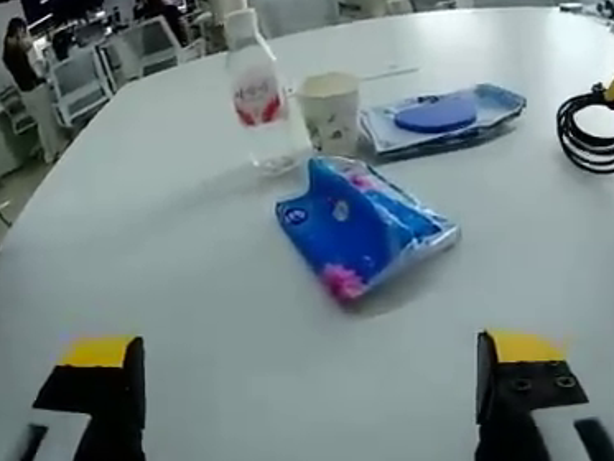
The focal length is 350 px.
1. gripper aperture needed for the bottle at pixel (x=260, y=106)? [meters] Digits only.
0.052
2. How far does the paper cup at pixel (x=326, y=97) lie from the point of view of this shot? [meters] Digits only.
0.330
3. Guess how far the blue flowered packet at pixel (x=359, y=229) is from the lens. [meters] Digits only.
0.265
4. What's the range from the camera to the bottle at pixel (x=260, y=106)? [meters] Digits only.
0.332
